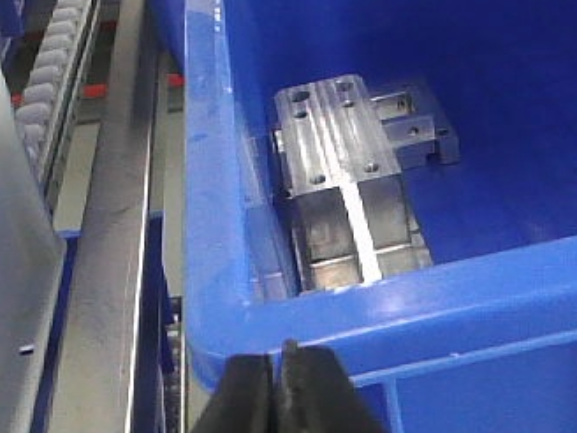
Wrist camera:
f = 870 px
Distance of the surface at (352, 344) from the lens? From where the picture was taken, the surface at (352, 344) is about 7.2 inches away.
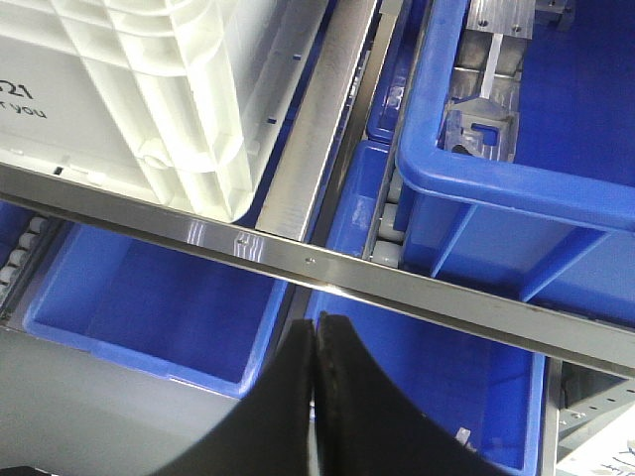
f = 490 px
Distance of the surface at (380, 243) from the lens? From where the picture was taken, the surface at (380, 243) is about 14.6 inches away.
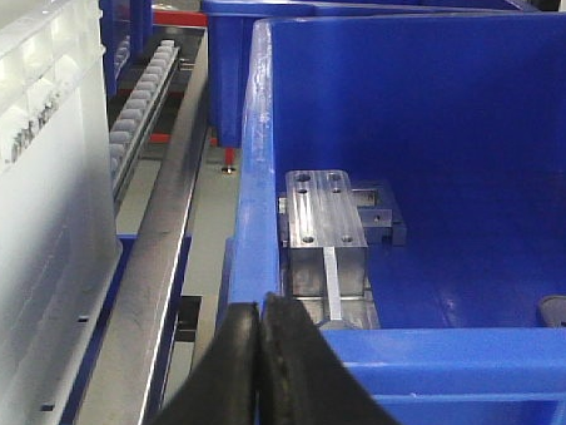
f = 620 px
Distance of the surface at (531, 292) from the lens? From where the picture was taken, the surface at (531, 292) is about 19.5 inches away.
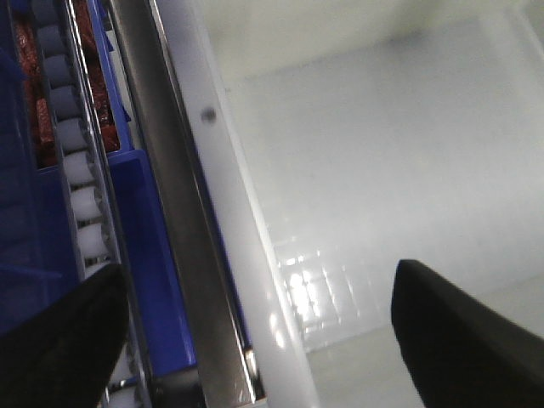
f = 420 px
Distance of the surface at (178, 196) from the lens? From where the picture was taken, the surface at (178, 196) is about 13.3 inches away.
